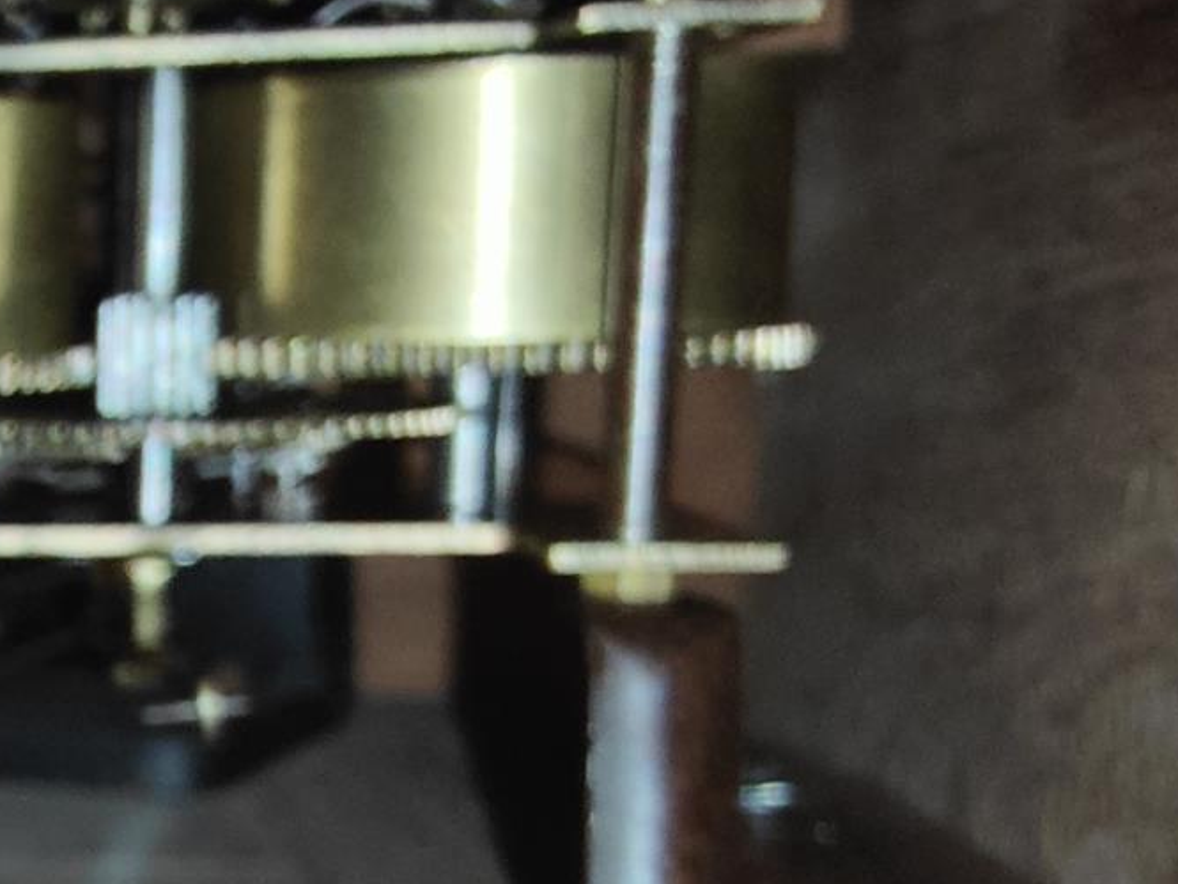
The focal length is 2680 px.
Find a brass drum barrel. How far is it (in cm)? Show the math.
Location: (470, 208)
Endpoints: (193, 224), (783, 186)
Size in pixels = sqrt((783 - 193)^2 + (224 - 186)^2) = 591 px
Real size ≈ 4.7 cm
Depth = focal length * real size / size in pixels = 2680 * 4.7 / 591 = 21.3 cm
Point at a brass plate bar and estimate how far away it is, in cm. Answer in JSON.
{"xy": [172, 48], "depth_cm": 21.6}
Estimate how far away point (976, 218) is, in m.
0.289
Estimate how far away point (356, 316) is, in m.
0.213
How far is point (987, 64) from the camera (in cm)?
28.6
